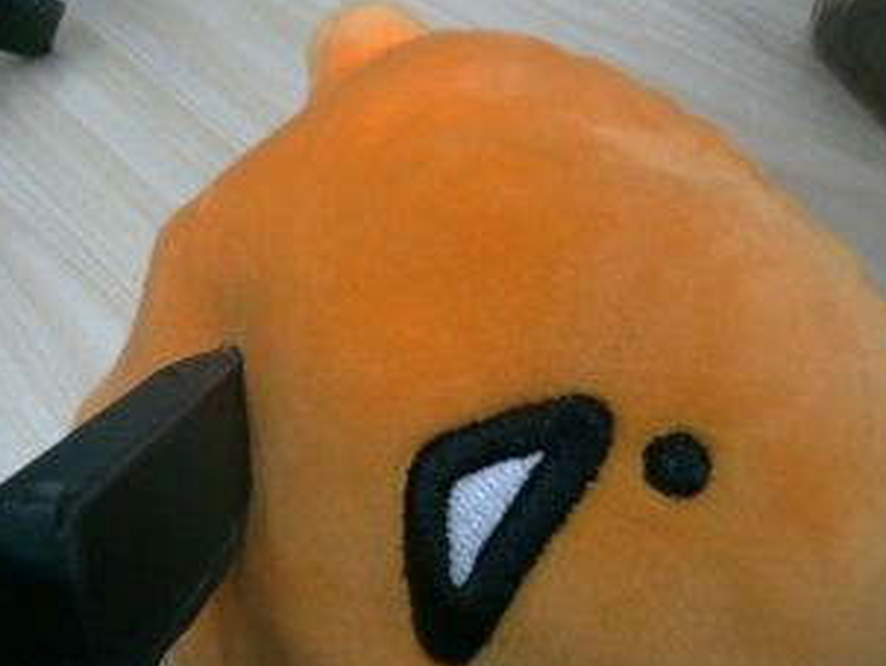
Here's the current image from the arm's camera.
Looking at the black-and-white stitched eye, how wide is it in millimeters?
17 millimetres
how big is the black-and-white stitched eye lengthwise
Use millimeters.
26 millimetres
distance camera the black-and-white stitched eye
Use millimeters.
68 millimetres
Depth to the toy, please. Use millimeters.
74 millimetres
